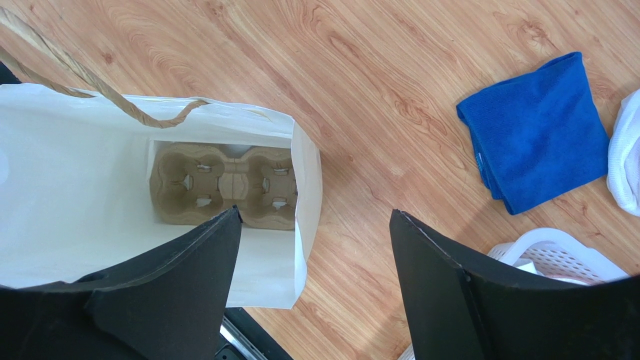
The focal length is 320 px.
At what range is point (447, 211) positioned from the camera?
445mm

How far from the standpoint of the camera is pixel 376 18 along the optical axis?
436mm

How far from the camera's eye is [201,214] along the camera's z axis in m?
0.373

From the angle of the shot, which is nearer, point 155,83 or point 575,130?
point 575,130

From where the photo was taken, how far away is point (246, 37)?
446 mm

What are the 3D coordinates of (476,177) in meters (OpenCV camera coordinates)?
(0.221, -0.002, 0.440)

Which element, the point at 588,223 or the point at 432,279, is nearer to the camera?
the point at 432,279

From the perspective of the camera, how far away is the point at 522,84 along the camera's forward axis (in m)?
0.396

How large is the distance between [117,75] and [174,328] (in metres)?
0.487

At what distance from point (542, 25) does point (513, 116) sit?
14.2 centimetres

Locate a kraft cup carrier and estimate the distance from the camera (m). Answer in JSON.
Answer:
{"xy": [225, 184], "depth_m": 0.373}

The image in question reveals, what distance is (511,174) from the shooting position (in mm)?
409

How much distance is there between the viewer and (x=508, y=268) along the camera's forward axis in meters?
0.081

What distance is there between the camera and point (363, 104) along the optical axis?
1.454ft

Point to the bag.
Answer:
(90, 187)

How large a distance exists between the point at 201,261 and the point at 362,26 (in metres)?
0.423

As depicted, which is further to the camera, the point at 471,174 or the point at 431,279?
the point at 471,174

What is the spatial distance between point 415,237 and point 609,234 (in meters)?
0.491

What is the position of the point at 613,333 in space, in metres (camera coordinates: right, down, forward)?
(0.038, 0.020, 0.041)
